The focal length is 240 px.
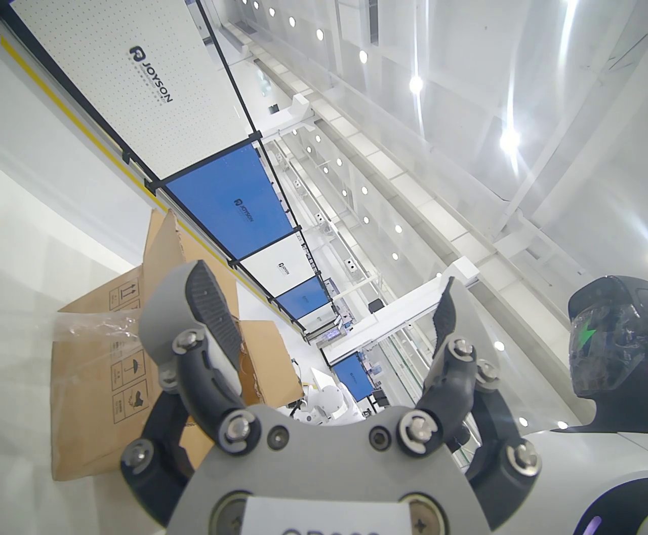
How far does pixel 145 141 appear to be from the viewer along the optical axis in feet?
6.476

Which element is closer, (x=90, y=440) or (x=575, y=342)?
(x=90, y=440)

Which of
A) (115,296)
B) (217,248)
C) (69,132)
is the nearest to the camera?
(115,296)

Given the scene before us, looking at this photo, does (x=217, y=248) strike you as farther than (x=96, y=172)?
Yes

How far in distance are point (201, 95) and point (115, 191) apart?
1036 mm

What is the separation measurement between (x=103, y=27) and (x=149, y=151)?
0.885 metres

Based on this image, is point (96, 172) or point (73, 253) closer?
point (73, 253)

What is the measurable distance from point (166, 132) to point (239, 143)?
63.2cm

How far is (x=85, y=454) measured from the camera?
0.817ft

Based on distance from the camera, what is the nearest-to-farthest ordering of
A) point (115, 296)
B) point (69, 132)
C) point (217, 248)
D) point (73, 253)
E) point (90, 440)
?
point (90, 440) → point (115, 296) → point (73, 253) → point (69, 132) → point (217, 248)

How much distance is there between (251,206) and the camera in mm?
3008

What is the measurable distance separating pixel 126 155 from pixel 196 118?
2.221 feet

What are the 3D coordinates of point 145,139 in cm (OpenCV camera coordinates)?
(-157.9, -109.2, 196.4)

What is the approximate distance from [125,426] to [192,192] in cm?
276.0

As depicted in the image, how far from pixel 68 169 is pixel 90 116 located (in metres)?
0.717

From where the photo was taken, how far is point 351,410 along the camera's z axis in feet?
2.256

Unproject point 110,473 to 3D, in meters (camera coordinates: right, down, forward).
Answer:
(-0.299, 0.280, 0.296)

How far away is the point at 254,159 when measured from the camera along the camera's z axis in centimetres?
256.6

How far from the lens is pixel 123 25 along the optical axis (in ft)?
4.578

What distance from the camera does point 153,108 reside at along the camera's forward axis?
183.3 cm

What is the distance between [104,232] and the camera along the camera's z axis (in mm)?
1407

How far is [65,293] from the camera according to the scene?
37.6 centimetres

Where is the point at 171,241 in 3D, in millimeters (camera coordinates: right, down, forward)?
(-206, -33, 306)
